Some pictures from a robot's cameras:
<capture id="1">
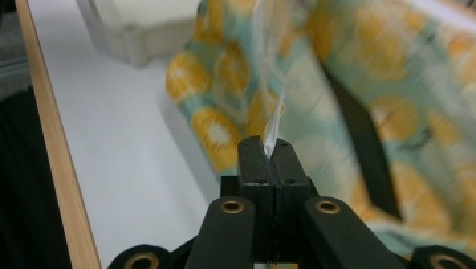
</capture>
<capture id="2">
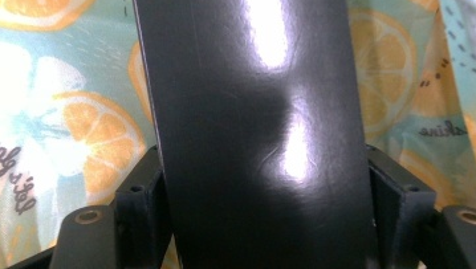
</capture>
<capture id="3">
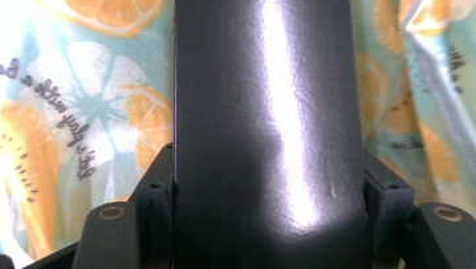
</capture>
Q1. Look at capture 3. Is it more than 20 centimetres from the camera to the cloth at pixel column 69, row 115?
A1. no

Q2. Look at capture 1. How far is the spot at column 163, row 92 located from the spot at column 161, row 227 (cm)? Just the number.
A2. 12.3

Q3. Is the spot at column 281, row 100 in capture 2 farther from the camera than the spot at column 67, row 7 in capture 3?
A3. no

